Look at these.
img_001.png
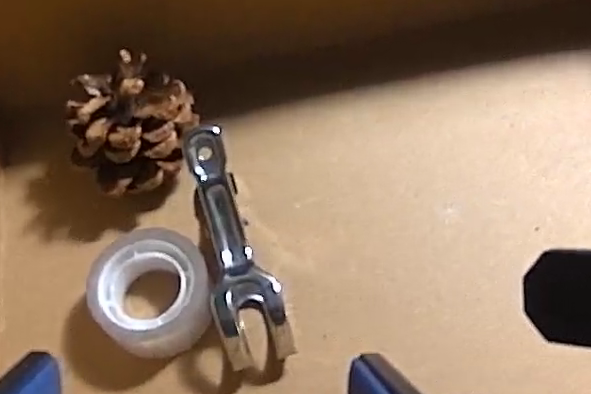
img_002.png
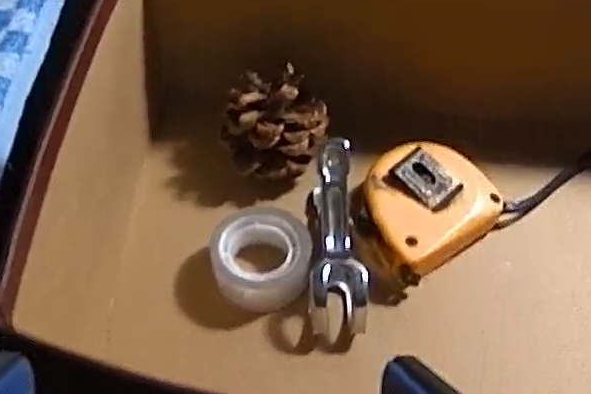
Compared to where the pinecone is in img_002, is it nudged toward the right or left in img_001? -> left
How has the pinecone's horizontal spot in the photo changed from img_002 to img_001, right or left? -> left
